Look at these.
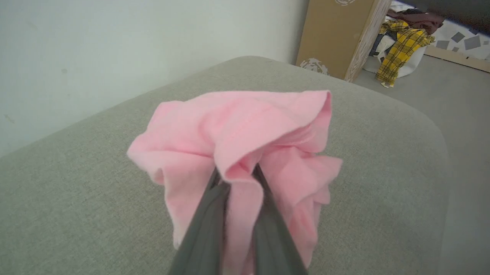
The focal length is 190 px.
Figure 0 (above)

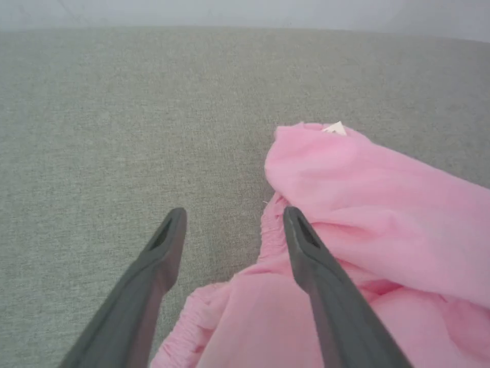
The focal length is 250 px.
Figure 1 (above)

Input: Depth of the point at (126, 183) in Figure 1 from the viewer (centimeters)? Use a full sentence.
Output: The point at (126, 183) in Figure 1 lies at roughly 18.3 centimetres from the camera.
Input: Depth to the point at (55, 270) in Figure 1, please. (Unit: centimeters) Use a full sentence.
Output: The point at (55, 270) in Figure 1 sits 15.5 centimetres from the camera.
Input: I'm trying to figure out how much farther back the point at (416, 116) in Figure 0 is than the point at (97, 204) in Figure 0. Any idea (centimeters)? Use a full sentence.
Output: The depth gap between the point at (97, 204) in Figure 0 and the farther point at (416, 116) in Figure 0 is 13.0 centimetres.
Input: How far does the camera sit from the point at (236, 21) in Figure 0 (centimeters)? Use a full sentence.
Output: In camera coordinates, the point at (236, 21) in Figure 0 has a depth of 60.1 centimetres.
